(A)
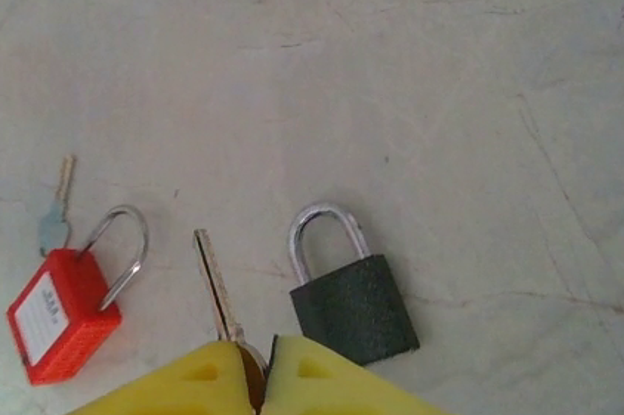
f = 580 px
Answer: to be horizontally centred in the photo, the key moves right.
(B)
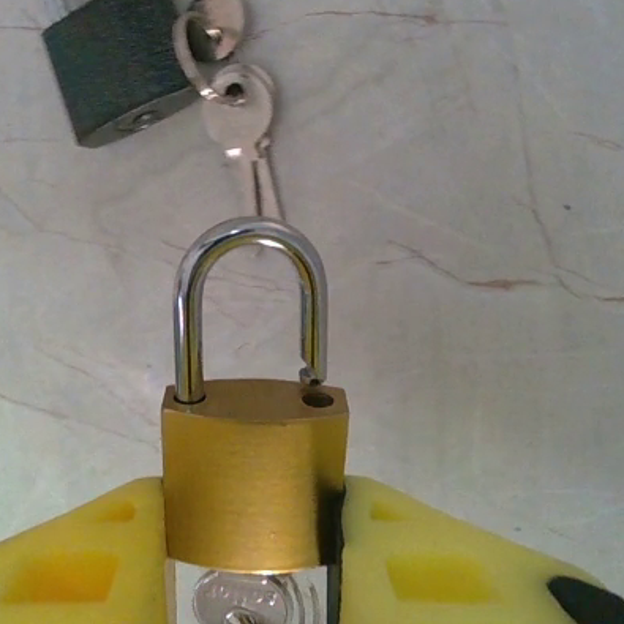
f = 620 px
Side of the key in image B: left.
